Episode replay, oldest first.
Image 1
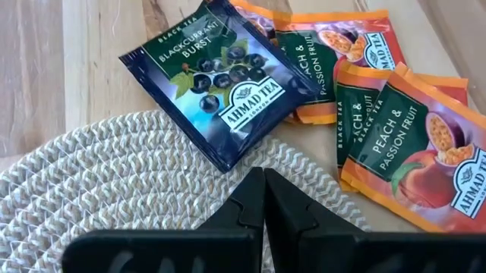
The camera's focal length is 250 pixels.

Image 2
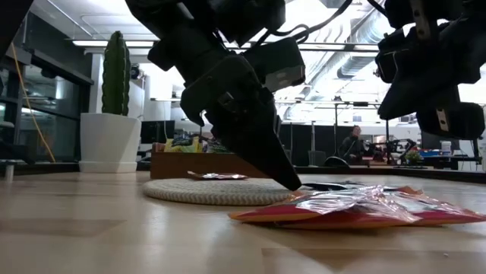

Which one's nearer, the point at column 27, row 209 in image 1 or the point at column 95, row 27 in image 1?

the point at column 27, row 209 in image 1

